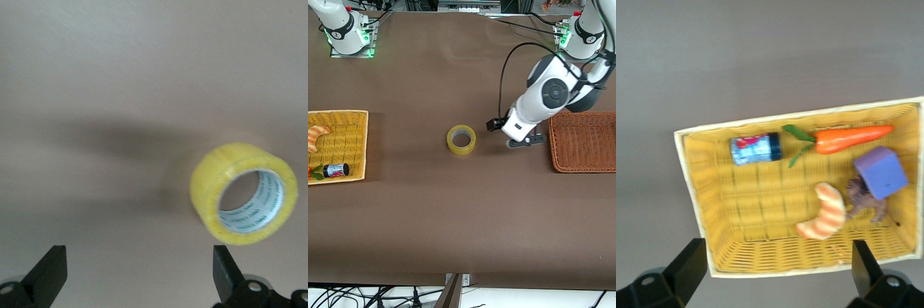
The purple block located at (881, 171) sits on which side of the fingers, left or right?
Right
Along the approach vector, what's the offset from the TCP to the purple block located at (881, 171)? Use centimetres.
24.1 cm
Homework: in the wrist camera image, how far above or below the gripper axis is the purple block located at (881, 171)? Use centimetres.
0.5 cm up
